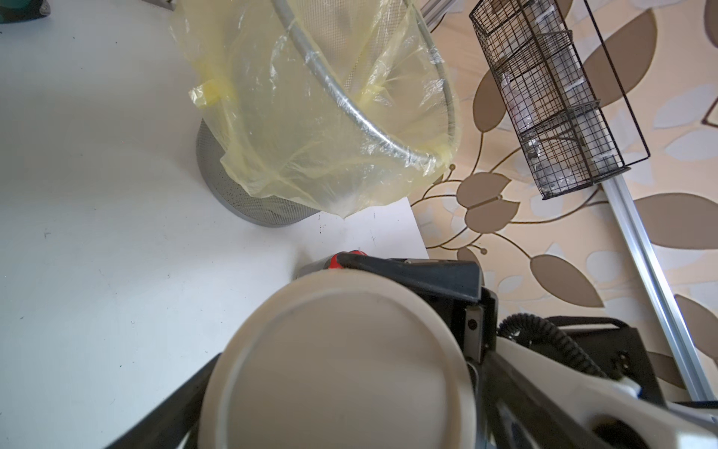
1. What's the depth of the beige round lid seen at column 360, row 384 in this frame? No need to be exact.
approximately 7 centimeters
